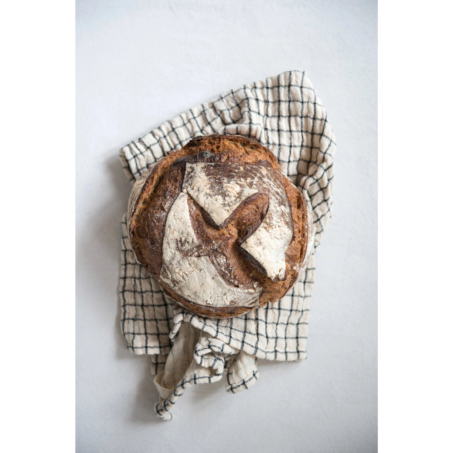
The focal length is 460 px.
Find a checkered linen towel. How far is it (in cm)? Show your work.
Position in the image: (263, 326)
Opposite edges: (168, 418), (282, 73)
Span in the image = √((282 - 168)² + (418 - 73)²) = 363 px
Physical span ≈ 52.0 cm
Depth = focal length · physical span / span in the image = 460 · 52.0 / 363 = 65.9 cm
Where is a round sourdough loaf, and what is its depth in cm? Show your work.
Position in the image: (220, 226)
Opposite edges: (150, 167), (291, 286)
Span in the image = √((291 - 150)² + (286 - 167)²) = 185 px
Physical span ≈ 21.6 cm
Depth = focal length · physical span / span in the image = 460 · 21.6 / 185 = 53.7 cm
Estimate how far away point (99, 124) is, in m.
0.692
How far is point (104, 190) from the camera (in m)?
0.690
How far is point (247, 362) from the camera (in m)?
0.643
